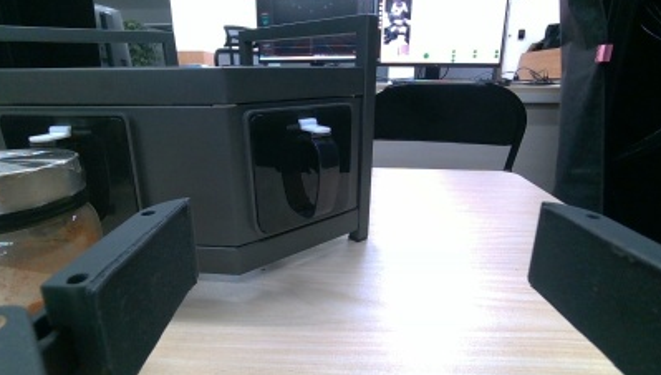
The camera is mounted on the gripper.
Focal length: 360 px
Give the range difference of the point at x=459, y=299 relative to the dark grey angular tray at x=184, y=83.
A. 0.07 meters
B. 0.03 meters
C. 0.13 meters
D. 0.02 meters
B. 0.03 meters
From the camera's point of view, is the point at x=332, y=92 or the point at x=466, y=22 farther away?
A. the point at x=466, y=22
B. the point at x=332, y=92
A. the point at x=466, y=22
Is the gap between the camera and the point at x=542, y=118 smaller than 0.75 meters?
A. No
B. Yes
A. No
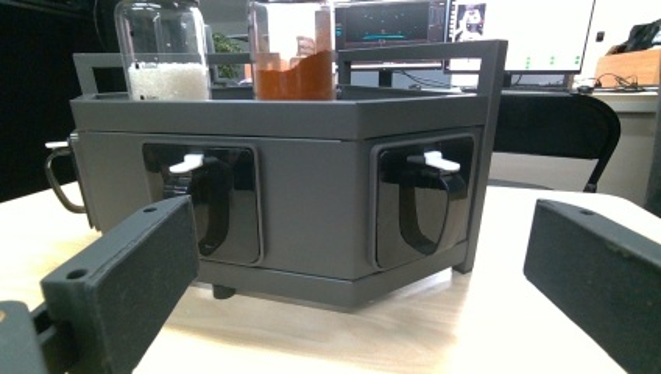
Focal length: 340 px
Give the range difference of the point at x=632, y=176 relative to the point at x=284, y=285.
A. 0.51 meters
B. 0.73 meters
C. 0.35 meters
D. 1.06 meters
D. 1.06 meters
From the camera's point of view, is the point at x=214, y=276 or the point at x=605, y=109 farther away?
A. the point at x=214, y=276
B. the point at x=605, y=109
B. the point at x=605, y=109
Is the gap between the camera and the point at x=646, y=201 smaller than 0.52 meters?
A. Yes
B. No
B. No
